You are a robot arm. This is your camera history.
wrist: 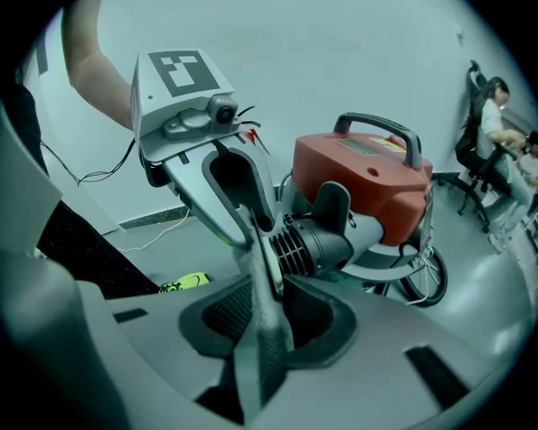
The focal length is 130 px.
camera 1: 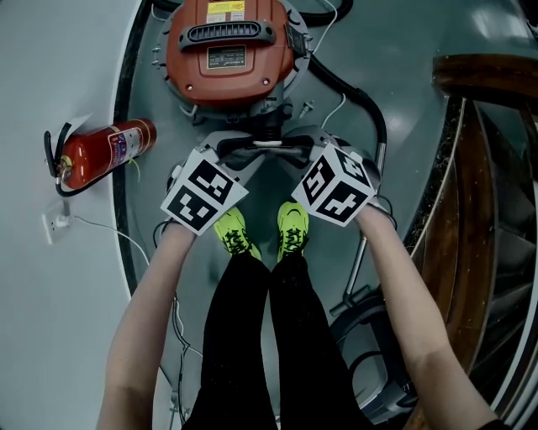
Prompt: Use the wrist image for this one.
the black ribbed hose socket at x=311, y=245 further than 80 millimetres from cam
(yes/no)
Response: yes

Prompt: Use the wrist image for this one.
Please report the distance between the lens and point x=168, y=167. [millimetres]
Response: around 80 millimetres

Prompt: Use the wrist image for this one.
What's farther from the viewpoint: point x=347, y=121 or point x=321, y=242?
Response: point x=347, y=121

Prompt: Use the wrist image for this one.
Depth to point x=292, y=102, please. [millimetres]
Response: around 390 millimetres

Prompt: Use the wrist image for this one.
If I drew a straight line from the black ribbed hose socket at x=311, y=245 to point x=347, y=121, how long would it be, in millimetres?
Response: around 204 millimetres

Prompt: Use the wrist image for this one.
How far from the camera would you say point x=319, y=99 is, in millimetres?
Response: around 379 millimetres

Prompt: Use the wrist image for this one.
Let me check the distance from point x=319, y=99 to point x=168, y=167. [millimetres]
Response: around 581 millimetres

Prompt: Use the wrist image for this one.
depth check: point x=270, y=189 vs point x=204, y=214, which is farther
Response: point x=270, y=189

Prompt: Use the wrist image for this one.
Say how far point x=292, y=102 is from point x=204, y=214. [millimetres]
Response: around 543 millimetres

